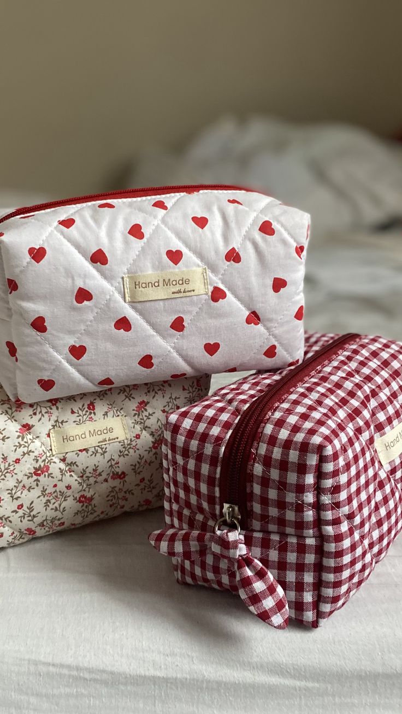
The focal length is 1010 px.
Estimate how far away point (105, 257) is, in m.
0.58
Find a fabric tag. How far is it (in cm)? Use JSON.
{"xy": [165, 285], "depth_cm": 59.9}
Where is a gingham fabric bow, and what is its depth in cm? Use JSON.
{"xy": [237, 560], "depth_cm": 54.3}
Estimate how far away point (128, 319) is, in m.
0.60
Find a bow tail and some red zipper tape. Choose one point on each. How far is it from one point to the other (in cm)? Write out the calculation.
Bow tail: pixel (262, 593), depth ≈ 53.6 cm
Red zipper tape: pixel (255, 420), depth ≈ 56.1 cm
Offset in the image plane ≈ 9.0 cm
Depth offset = 56.1 − 53.6 = 2.5 cm
Straight-line distance = √(offset in the image plane² + depth offset²) = √(9.0² + 2.5²) = 9.3 cm
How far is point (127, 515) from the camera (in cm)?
66.8
